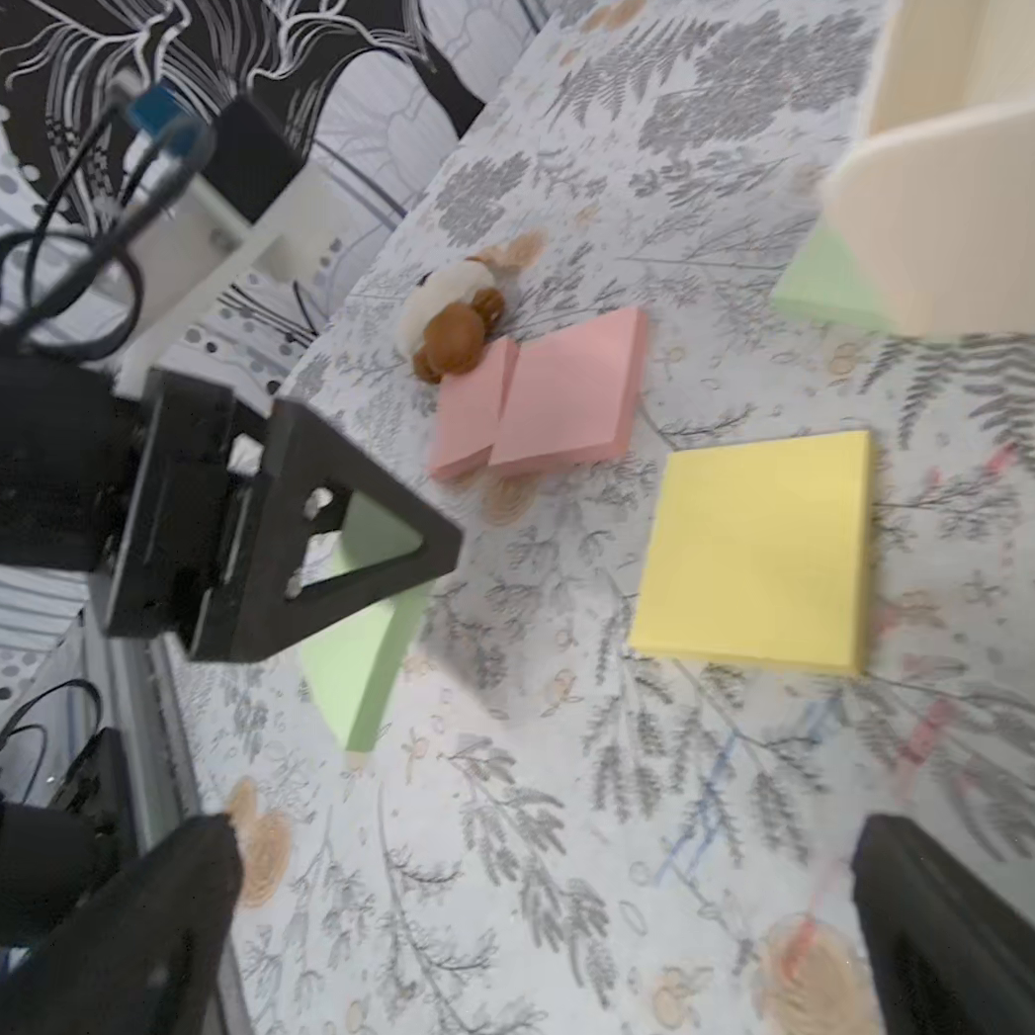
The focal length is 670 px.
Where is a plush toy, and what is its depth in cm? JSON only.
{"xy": [452, 310], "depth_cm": 40.3}
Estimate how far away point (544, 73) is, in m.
0.573
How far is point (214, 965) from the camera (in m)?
0.091
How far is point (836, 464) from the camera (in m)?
0.227
